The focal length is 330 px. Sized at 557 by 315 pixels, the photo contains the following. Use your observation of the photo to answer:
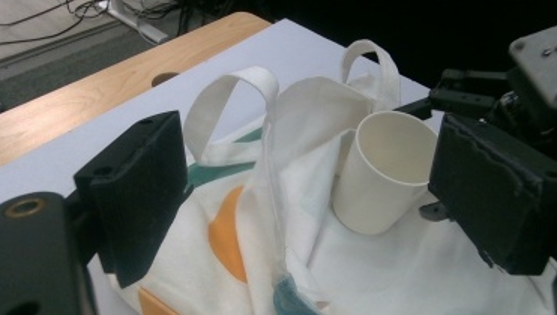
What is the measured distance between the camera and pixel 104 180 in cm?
6.9

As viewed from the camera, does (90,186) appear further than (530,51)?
No

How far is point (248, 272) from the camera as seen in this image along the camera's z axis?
23.6 centimetres

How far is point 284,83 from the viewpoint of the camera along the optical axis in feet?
1.503

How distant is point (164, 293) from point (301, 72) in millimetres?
363

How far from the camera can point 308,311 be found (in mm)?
164

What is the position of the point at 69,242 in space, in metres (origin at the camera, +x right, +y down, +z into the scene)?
(-0.038, 0.015, 0.060)

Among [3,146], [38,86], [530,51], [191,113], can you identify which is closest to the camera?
[530,51]

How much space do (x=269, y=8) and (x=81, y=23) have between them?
38.91 inches

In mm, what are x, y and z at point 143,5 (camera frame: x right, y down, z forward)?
(-764, -863, 1870)

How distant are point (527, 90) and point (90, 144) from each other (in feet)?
1.276

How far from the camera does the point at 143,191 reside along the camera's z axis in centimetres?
8.0

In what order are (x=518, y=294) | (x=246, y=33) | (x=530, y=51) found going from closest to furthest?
1. (x=530, y=51)
2. (x=518, y=294)
3. (x=246, y=33)

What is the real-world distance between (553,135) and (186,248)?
10.24 inches

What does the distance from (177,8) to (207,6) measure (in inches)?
8.39

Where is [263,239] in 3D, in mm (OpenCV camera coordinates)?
(-11, 63, 249)

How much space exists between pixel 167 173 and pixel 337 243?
235 millimetres

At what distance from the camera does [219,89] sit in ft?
0.809

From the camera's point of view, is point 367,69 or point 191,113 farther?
point 367,69

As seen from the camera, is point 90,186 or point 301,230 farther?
point 301,230

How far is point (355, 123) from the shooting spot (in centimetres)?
32.2

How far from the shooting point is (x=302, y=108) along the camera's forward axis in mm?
310

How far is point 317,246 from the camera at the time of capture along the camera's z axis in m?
0.292
